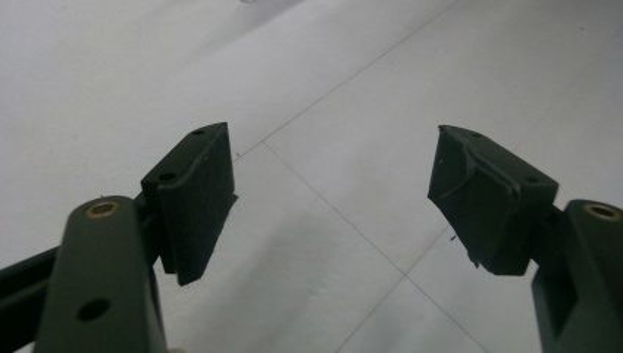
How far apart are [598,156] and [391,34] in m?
0.131

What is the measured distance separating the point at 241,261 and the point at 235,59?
0.410 ft

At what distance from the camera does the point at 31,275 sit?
0.204 ft

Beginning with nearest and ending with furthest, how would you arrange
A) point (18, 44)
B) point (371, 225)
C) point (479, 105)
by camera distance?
point (371, 225) < point (479, 105) < point (18, 44)

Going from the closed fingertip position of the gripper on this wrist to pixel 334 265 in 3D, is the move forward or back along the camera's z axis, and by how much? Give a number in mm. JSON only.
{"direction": "forward", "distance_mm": 23}

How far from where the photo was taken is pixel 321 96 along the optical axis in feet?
0.585

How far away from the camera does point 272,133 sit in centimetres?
16.6

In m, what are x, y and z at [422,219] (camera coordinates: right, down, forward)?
(0.049, 0.019, 0.141)

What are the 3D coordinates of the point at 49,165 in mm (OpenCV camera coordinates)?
(-129, -6, 156)

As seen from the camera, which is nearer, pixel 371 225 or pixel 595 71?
pixel 371 225

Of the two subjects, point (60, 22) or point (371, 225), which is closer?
point (371, 225)

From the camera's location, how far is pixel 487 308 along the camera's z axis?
4.81 inches

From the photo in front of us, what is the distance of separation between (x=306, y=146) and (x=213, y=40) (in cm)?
10.3

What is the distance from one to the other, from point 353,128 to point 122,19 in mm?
178

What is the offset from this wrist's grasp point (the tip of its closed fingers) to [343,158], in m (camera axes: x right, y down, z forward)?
(0.011, -0.005, 0.050)

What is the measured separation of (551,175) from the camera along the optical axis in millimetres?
151

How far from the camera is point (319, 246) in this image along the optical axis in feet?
0.442

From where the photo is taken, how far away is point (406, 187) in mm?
149

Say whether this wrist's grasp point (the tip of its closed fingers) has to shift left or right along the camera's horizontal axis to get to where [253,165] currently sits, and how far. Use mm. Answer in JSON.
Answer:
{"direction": "left", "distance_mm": 33}

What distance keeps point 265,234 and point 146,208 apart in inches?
2.65

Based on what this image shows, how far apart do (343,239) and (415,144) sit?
63 mm

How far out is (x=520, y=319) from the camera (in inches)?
4.72

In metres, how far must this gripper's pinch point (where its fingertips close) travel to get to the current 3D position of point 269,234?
0.048

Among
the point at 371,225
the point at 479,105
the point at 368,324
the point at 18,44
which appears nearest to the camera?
the point at 368,324

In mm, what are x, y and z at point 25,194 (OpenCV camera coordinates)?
(-133, 8, 147)

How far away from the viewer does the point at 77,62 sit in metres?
0.194
